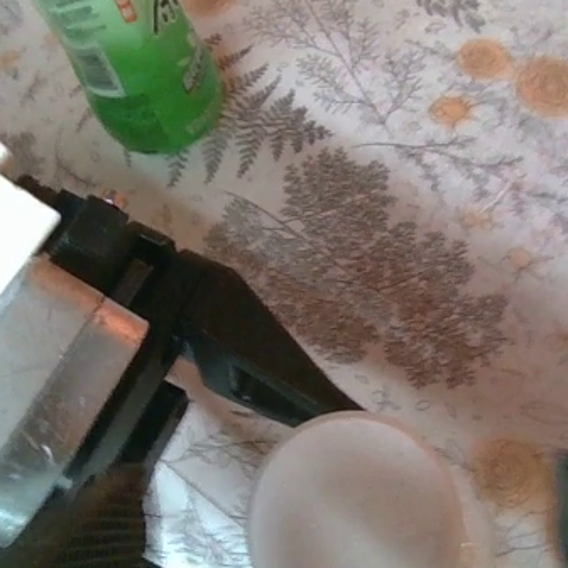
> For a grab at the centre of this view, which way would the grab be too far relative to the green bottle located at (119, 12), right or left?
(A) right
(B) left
(A) right
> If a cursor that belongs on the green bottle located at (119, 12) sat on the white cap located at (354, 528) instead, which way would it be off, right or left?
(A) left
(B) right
(B) right
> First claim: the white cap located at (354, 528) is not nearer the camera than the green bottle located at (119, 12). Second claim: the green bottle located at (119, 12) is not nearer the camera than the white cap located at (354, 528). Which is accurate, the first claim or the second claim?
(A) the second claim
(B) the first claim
(A) the second claim
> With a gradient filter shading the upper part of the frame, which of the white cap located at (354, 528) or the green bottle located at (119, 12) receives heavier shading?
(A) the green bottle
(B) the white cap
(A) the green bottle
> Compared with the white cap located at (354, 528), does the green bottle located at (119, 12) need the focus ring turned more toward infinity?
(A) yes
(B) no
(A) yes
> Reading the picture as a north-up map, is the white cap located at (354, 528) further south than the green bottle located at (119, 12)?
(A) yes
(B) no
(A) yes
